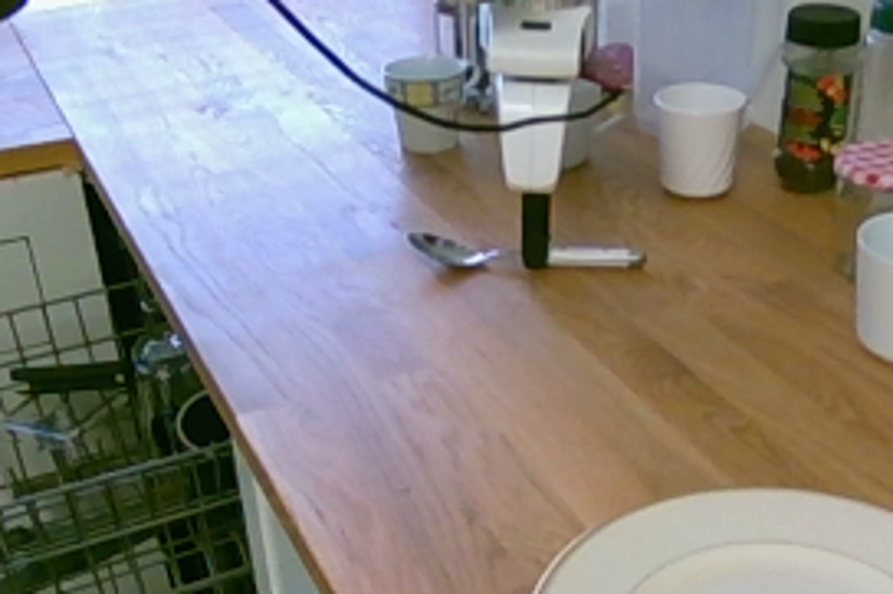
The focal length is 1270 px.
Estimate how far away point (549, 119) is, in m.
0.88
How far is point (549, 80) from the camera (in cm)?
87.8
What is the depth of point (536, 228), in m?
1.01
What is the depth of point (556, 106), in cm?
87.2
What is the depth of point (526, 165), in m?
0.89
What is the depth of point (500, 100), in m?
0.87
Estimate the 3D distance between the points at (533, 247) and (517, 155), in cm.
14.0
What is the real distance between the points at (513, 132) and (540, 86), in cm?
3.6
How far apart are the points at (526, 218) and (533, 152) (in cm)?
11.9
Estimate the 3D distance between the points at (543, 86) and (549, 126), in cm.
2.7
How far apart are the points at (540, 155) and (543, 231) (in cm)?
12.7
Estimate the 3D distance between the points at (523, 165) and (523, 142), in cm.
1.6
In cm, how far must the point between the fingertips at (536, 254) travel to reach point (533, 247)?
1.6
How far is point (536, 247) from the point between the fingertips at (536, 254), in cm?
1.6
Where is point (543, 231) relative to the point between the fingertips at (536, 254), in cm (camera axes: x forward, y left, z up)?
-2.7, -0.6, 1.4
